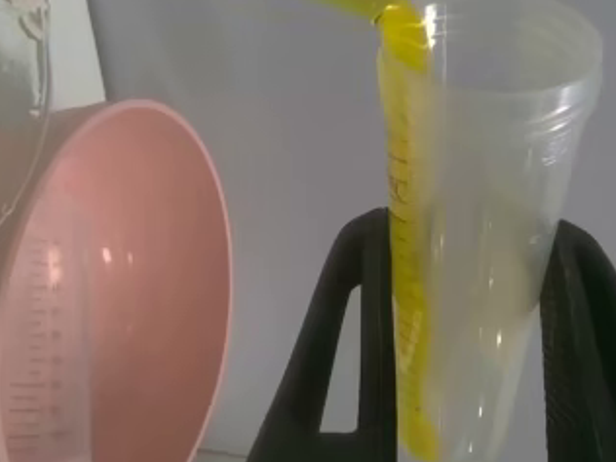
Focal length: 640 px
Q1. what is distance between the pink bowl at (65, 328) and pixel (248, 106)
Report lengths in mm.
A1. Around 129 millimeters

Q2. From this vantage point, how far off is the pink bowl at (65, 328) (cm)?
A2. Around 26.3 centimeters

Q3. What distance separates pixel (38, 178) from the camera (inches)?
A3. Around 6.6 inches

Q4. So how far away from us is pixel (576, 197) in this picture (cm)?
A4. Around 29.3 centimeters

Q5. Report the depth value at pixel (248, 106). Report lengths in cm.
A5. Around 31.6 centimeters

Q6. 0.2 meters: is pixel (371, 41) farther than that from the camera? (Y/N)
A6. Y

